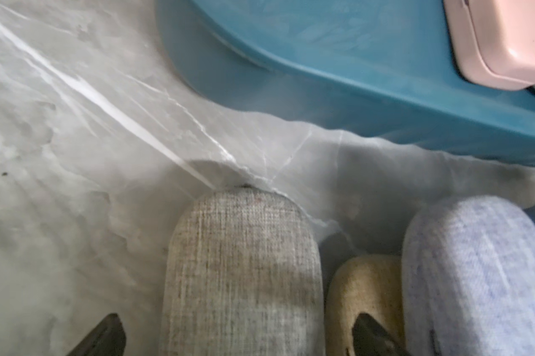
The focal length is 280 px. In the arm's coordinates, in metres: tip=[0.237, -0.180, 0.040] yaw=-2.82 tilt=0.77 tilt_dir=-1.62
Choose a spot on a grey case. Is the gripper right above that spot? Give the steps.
Grey case: at (241, 271)
Spot straight below the gripper: (237, 331)
Error right in the image ≈ 0.000 m
Error up in the image ≈ 0.018 m
Image right, in the arm's axes = (cos(yaw), sin(yaw)) = (cos(-2.82), sin(-2.82)) = (-0.949, -0.316)
Image up, in the arm's axes = (-sin(yaw), cos(yaw)) = (0.316, -0.949)
Move = error right * image right + error up * image up = 0.000 * (-0.949, -0.316) + 0.018 * (0.316, -0.949) = (0.006, -0.017) m
Goal = tip + move = (0.237, -0.180) + (0.006, -0.017) = (0.243, -0.197) m
Distance to move = sqrt(0.006^2 + (-0.017)^2) = 0.018 m
Lined up (within 0.02 m)? 0.018 < 0.02, so yes
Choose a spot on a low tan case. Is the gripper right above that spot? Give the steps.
Low tan case: at (360, 285)
Spot straight below the gripper: (237, 331)
Error right in the image ≈ 0.057 m
Error up in the image ≈ 0.010 m
Image right, in the arm's axes = (cos(yaw), sin(yaw)) = (cos(-2.82), sin(-2.82)) = (-0.949, -0.316)
Image up, in the arm's axes = (-sin(yaw), cos(yaw)) = (0.316, -0.949)
Move = error right * image right + error up * image up = 0.057 * (-0.949, -0.316) + 0.010 * (0.316, -0.949) = (-0.051, -0.028) m
Goal = tip + move = (0.237, -0.180) + (-0.051, -0.028) = (0.186, -0.208) m
Distance to move = sqrt((-0.051)^2 + (-0.028)^2) = 0.058 m
Lined up (within 0.02 m)? 0.058 >= 0.02, so no
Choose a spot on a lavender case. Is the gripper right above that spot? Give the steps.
Lavender case: at (482, 293)
Spot straight below the gripper: (237, 331)
Error right in the image ≈ 0.065 m
Error up in the image ≈ 0.012 m
Image right, in the arm's axes = (cos(yaw), sin(yaw)) = (cos(-2.82), sin(-2.82)) = (-0.949, -0.316)
Image up, in the arm's axes = (-sin(yaw), cos(yaw)) = (0.316, -0.949)
Move = error right * image right + error up * image up = 0.065 * (-0.949, -0.316) + 0.012 * (0.316, -0.949) = (-0.058, -0.032) m
Goal = tip + move = (0.237, -0.180) + (-0.058, -0.032) = (0.179, -0.212) m
Distance to move = sqrt((-0.058)^2 + (-0.032)^2) = 0.066 m
Lined up (within 0.02 m)? 0.066 >= 0.02, so no
